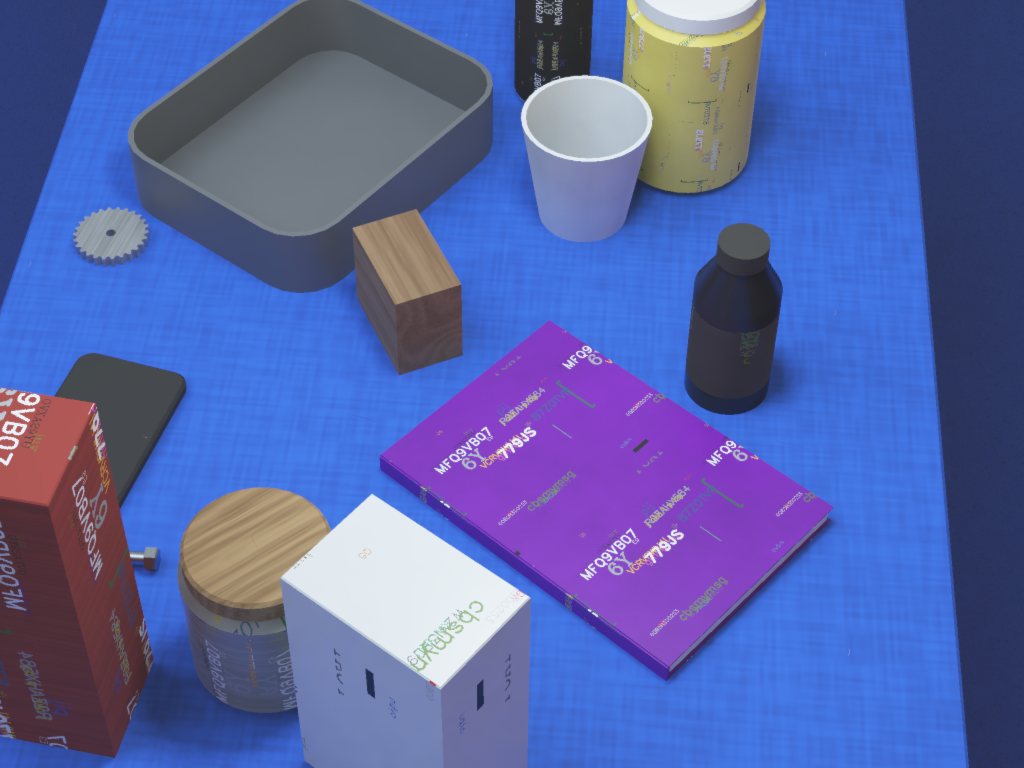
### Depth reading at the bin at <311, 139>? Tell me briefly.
137.8cm.

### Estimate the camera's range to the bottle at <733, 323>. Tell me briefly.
Estimated at 115.7cm.

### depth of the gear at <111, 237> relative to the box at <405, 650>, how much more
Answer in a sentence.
My estimate is 40.0cm.

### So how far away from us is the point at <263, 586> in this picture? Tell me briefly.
Depth: 100.9cm.

